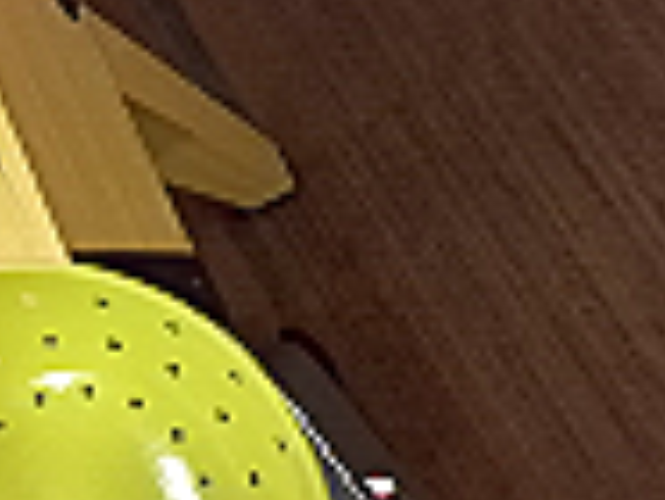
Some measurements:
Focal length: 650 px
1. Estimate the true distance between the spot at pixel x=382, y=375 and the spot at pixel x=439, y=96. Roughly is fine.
42 centimetres
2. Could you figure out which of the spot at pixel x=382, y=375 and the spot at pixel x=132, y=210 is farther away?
The spot at pixel x=382, y=375
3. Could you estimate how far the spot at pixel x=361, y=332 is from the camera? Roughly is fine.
101 centimetres
